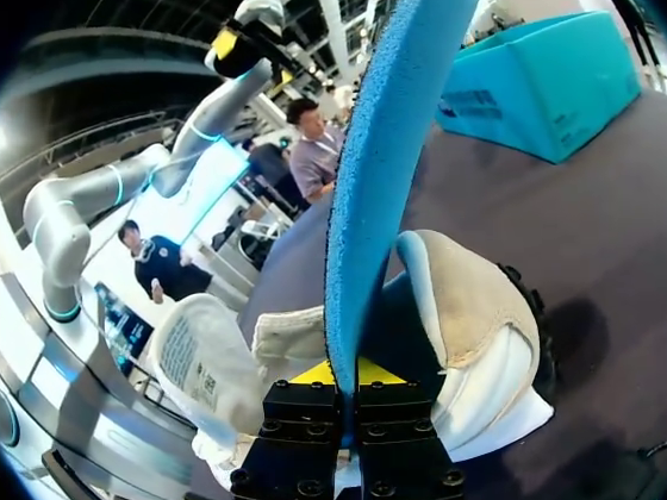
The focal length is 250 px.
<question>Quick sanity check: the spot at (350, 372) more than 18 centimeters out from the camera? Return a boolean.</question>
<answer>False</answer>
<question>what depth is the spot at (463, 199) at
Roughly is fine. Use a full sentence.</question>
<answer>The photo places the spot at (463, 199) at a depth of 27 centimeters.</answer>
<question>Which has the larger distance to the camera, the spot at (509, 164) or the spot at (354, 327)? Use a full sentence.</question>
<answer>Of the two, the spot at (509, 164) and the spot at (354, 327), the farther is the spot at (509, 164).</answer>
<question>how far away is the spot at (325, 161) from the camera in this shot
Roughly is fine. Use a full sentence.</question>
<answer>Judging by eye, the spot at (325, 161) is 155 centimeters from the camera.</answer>
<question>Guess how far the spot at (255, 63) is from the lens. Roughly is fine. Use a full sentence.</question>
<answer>The spot at (255, 63) is at a depth of 31 centimeters.</answer>
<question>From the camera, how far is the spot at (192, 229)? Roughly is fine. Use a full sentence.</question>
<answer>The estimated depth of the spot at (192, 229) from the camera is 211 centimeters.</answer>
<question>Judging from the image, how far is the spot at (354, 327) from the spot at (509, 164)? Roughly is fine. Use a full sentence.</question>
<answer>Going straight from the spot at (354, 327) to the spot at (509, 164) covers 30 centimeters.</answer>
